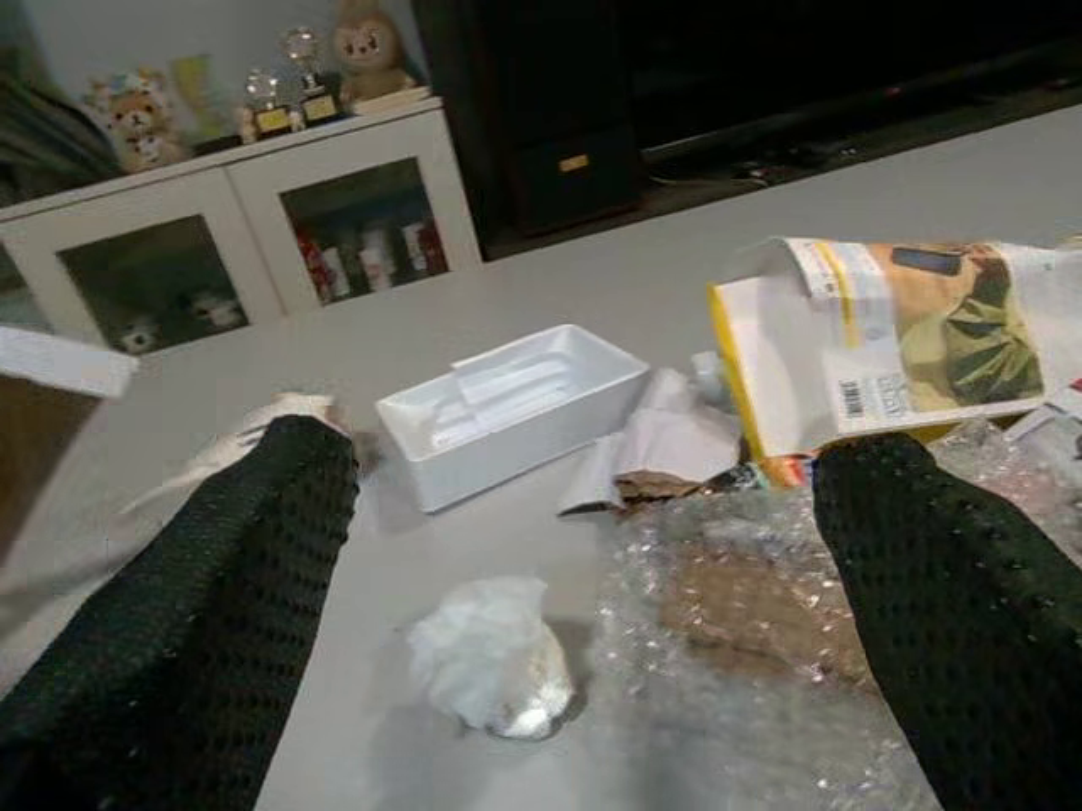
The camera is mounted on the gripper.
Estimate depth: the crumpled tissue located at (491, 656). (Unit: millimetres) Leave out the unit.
219
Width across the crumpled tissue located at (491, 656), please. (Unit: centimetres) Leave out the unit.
5.0
